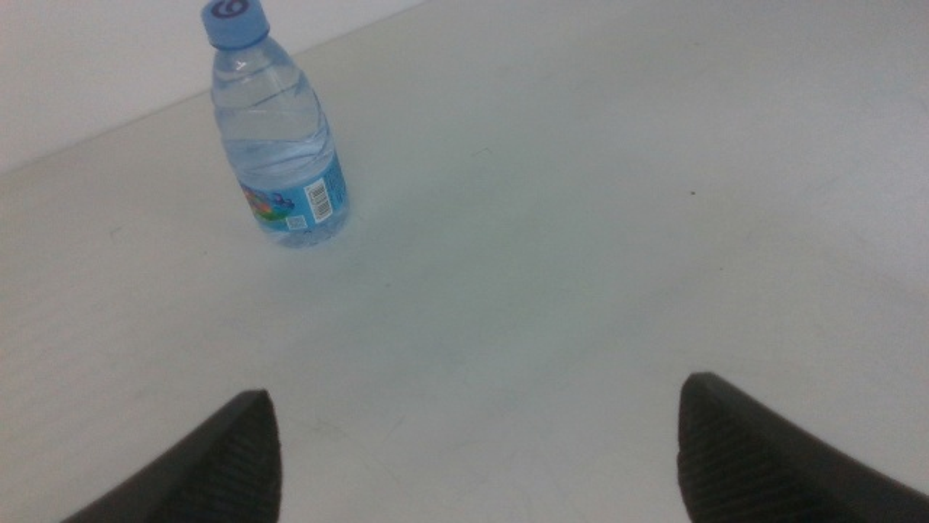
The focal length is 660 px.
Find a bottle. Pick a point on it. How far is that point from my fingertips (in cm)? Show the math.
Where the fingertips would meet: at (486, 432), depth ≈ 11.9 cm
Bottle: at (288, 202), depth ≈ 41.8 cm
Ahead = object depth - fingertip depth = 41.8 - 11.9 = 29.9 cm
Right of the fingertips ≈ -11.6 cm
Down from the fingertips ≈ -6.8 cm
Distance = sqrt(ahead^2 + right^2 + down^2) = sqrt(29.9^2 + (-11.6)^2 + (-6.8)^2) = 32.8 cm
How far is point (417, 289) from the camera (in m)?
0.434
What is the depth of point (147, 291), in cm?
45.6
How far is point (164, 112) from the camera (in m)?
0.590
